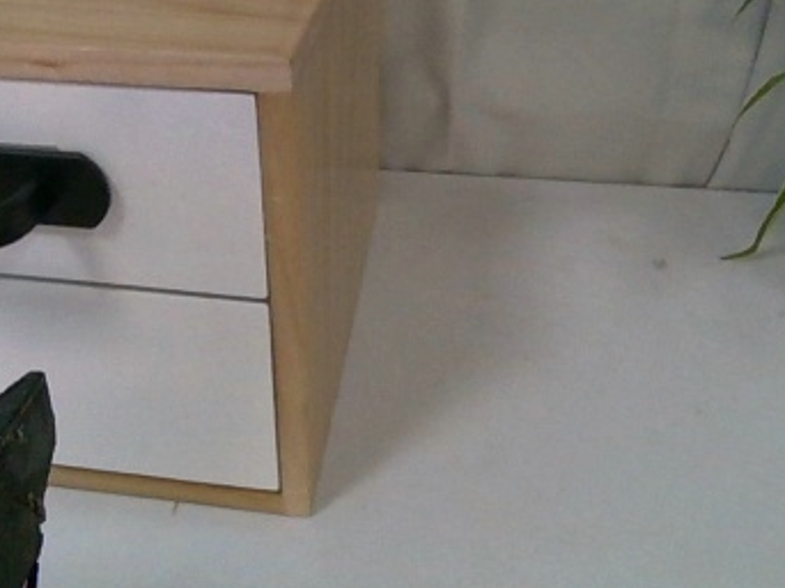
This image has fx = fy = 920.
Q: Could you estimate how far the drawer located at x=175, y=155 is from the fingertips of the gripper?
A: 20.9 centimeters
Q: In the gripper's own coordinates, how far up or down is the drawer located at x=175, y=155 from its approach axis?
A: down 6.9 centimeters
